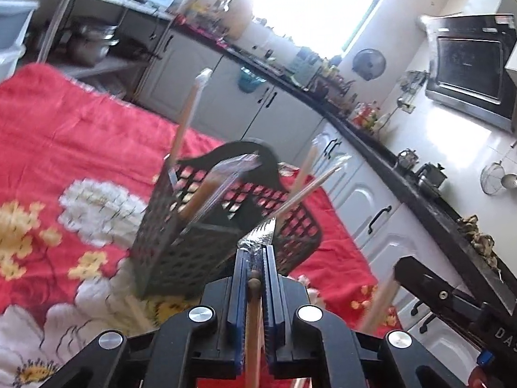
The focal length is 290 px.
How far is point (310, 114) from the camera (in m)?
1.96
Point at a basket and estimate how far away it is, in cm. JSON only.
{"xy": [170, 263], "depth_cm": 24.2}
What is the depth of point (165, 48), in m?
1.76
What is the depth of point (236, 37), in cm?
217.6
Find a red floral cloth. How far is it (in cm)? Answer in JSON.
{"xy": [20, 263], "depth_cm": 19.8}
